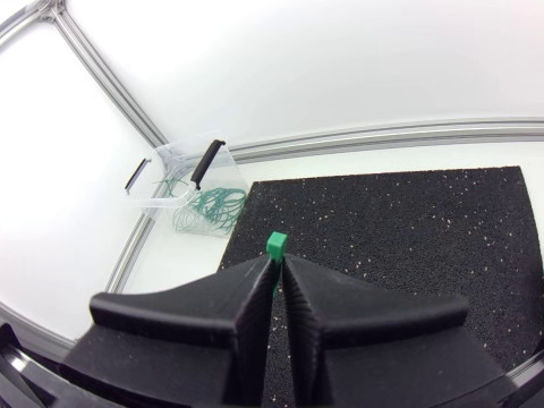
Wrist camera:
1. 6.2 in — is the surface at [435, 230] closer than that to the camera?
No
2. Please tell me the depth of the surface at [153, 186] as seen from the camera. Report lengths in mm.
668
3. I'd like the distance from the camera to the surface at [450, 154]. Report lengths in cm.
42.7
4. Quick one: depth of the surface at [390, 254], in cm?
37.3
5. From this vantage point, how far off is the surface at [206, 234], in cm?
59.4
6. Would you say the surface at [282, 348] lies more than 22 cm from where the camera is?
Yes
